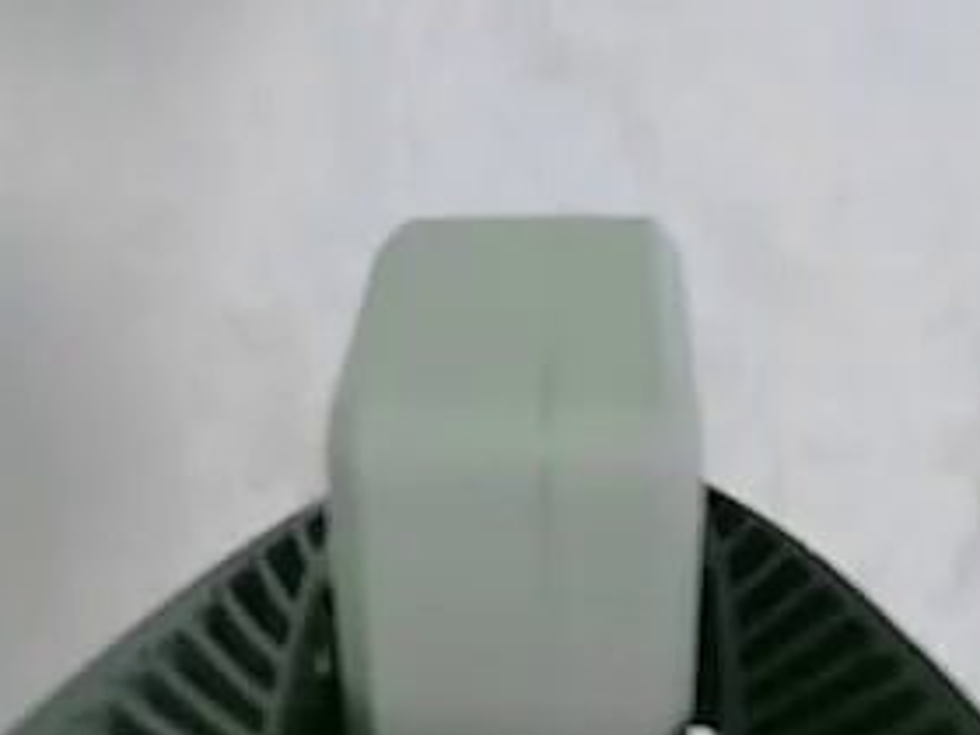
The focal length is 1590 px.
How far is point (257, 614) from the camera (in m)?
0.113
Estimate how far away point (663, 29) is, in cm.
17.5
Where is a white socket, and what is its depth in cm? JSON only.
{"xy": [512, 638], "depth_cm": 10.2}
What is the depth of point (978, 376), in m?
0.195
